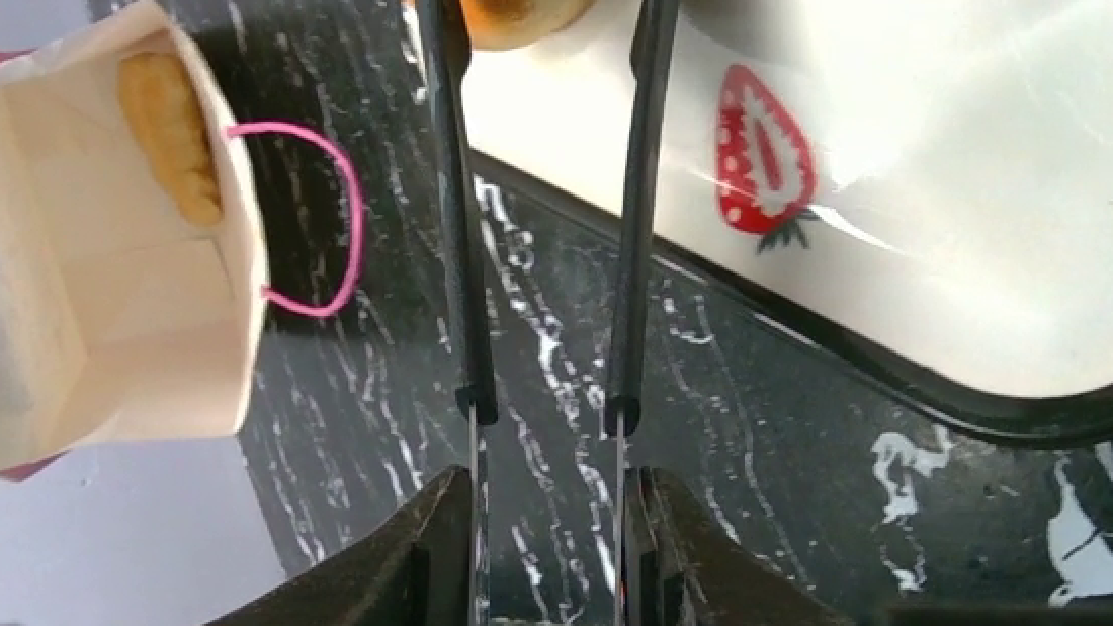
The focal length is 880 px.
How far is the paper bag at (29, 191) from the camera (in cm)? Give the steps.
Physical span ≈ 18.1 cm
Edges: (5, 54), (75, 445)
Apparent span = √((75 - 5)² + (445 - 54)²) = 397 px
Distance = focal length × physical span / apparent span = 880 × 18.1 / 397 = 40.1 cm
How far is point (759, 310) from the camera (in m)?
0.205
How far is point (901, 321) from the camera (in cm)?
17.7
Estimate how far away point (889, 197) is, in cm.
17.9
